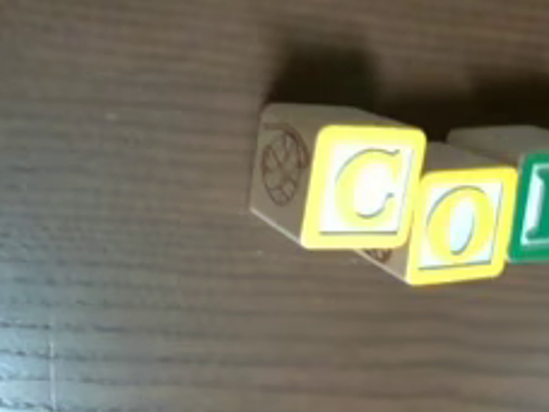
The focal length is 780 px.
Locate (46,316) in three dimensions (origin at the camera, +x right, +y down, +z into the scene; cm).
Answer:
(-6.0, 2.9, 20.0)

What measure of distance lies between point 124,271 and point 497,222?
97 millimetres

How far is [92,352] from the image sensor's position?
209mm

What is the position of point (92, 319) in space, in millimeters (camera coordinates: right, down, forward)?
(-49, 31, 206)

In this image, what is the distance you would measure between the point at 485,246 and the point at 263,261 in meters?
0.057

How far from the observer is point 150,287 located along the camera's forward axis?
211 millimetres

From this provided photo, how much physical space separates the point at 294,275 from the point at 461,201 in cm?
5.0

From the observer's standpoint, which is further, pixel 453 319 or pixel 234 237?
pixel 453 319

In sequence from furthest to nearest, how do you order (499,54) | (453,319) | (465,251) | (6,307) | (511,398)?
(511,398) > (453,319) > (499,54) > (465,251) > (6,307)

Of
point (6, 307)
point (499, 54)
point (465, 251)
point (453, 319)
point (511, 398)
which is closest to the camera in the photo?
point (6, 307)

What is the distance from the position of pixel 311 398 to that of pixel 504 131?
0.317 feet

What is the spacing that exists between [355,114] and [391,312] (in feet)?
0.226

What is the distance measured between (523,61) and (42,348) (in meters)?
0.160

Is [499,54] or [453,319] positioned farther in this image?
[453,319]

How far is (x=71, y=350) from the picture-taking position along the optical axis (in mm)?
206

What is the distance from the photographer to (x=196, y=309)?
21.9 cm

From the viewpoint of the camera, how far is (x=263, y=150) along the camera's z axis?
0.210 m

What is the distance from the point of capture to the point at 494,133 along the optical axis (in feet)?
0.781

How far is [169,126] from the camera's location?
200 millimetres

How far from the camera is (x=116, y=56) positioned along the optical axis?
0.619ft

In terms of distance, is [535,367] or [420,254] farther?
[535,367]

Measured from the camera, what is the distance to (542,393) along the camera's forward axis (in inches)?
11.41

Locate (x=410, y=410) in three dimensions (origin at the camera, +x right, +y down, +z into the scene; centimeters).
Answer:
(4.2, 6.6, 26.6)
